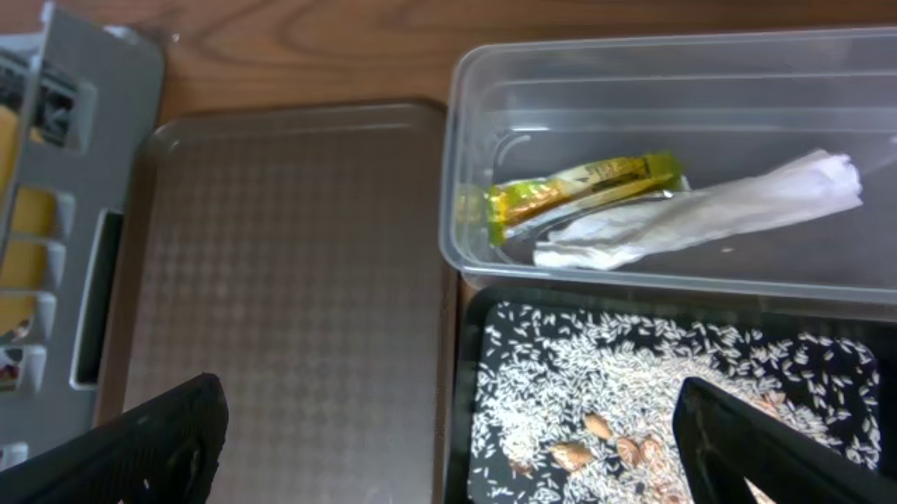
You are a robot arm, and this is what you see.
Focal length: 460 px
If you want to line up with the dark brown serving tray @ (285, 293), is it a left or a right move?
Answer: Left
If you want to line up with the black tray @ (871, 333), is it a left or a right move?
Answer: Right
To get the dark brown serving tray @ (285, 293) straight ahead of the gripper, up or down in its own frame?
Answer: Down
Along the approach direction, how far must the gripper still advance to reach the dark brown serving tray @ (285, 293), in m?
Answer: 0.249 meters
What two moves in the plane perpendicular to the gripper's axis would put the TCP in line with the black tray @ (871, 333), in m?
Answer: 0.265 meters right and 0.093 meters down
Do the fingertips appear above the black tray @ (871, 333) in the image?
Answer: No
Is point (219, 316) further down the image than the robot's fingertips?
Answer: No
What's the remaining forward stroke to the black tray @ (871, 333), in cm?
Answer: 16.4 centimeters
